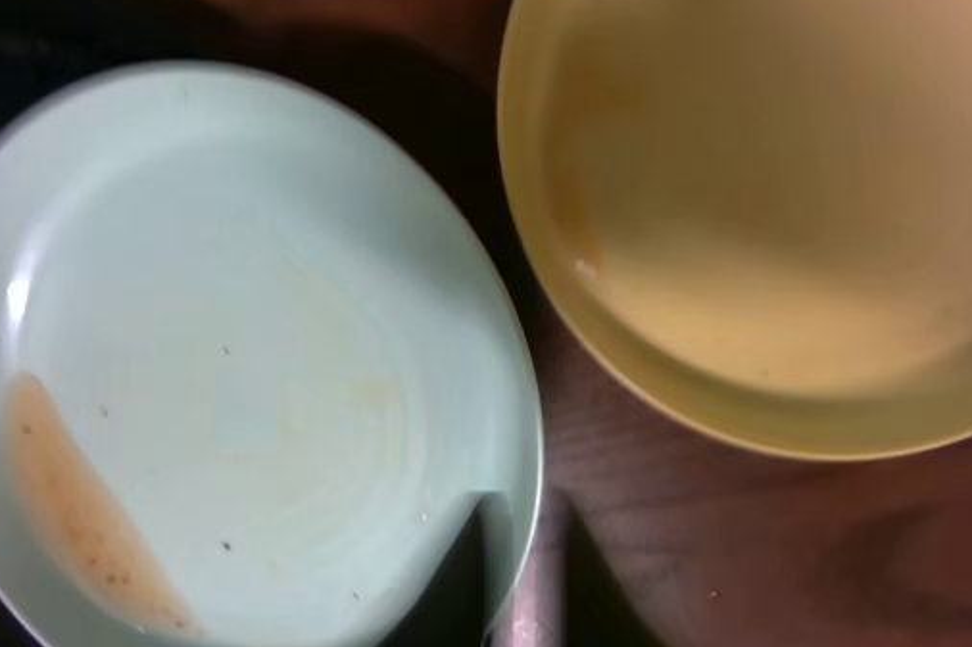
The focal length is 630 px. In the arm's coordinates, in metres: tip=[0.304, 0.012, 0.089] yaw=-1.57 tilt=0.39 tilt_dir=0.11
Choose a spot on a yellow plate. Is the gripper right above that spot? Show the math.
Yellow plate: pixel (631, 43)
Where the gripper would land: (532, 412)
Offset right in the picture ~ 0.028 m
Offset up in the picture ~ 0.110 m
Picture right, in the arm's axes = (cos(yaw), sin(yaw)) = (cos(-1.57), sin(-1.57)) = (0.001, -1.000)
Picture up, in the arm's axes = (-sin(yaw), cos(yaw)) = (1.000, 0.001)
Move = offset right * picture right + offset up * picture up = 0.028 * (0.001, -1.000) + 0.110 * (1.000, 0.001) = (0.110, -0.028) m
Goal = tip + move = (0.304, 0.012) + (0.110, -0.028) = (0.414, -0.016) m
Distance to move = sqrt(0.110**2 + (-0.028)**2) = 0.114 m
Lined up (within 0.02 m)? 0.114 >= 0.02, so no
